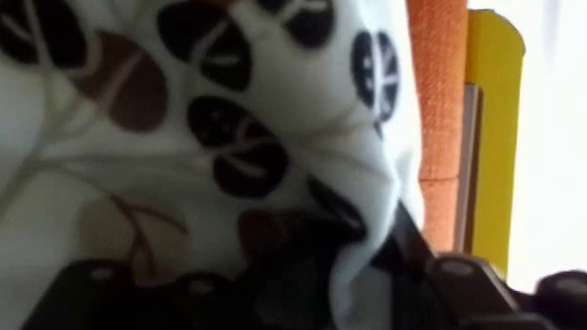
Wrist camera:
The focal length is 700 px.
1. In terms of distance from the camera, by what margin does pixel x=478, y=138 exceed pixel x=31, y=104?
Approx. 0.235 m.
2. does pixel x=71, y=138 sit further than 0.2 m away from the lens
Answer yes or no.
No.
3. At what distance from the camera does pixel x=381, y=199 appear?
Approx. 0.137 m.
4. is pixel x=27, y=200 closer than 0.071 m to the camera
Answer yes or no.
No.
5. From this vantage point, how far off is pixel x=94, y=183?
Approx. 0.133 m.
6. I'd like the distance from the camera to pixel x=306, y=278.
Approx. 0.130 m.
